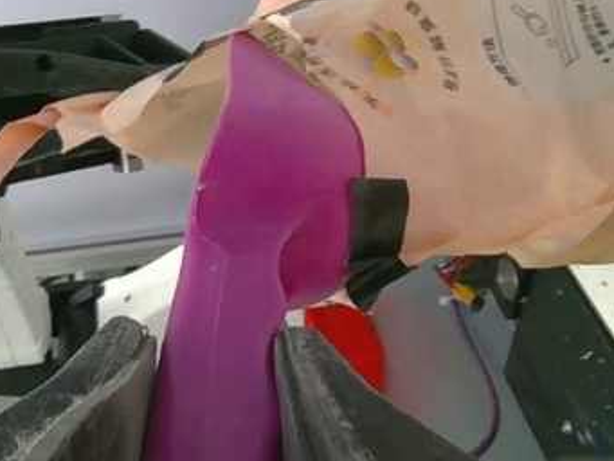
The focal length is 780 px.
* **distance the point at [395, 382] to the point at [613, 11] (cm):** 76.0
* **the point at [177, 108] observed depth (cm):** 23.5
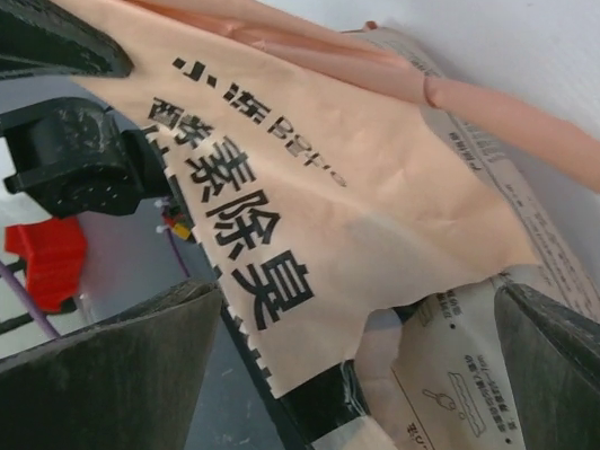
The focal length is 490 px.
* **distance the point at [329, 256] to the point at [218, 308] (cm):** 3.9
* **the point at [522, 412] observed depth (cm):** 11.9
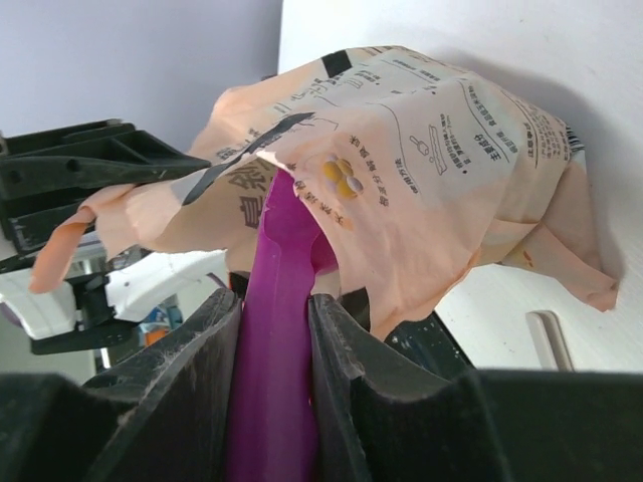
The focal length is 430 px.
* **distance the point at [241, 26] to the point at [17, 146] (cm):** 48.9
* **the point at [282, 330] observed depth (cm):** 11.2
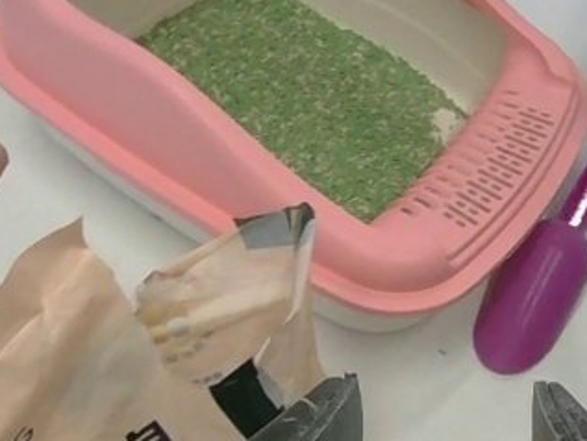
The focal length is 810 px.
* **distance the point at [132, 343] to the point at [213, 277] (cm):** 8.0
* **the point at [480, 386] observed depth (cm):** 51.0
